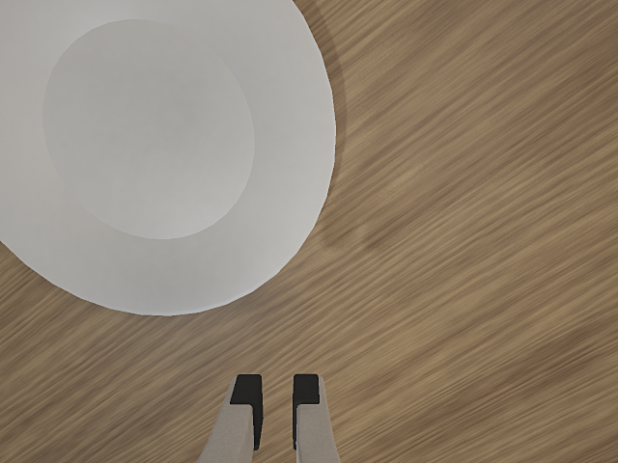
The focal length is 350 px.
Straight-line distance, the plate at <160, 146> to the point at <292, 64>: 8.6 centimeters.
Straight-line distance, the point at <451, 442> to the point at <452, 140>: 21.4 centimeters.
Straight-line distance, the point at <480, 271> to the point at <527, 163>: 6.9 centimeters.
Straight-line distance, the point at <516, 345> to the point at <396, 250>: 10.7 centimeters.
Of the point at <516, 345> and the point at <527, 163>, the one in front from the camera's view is the point at <527, 163>.
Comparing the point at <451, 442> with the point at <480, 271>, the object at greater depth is the point at <451, 442>.
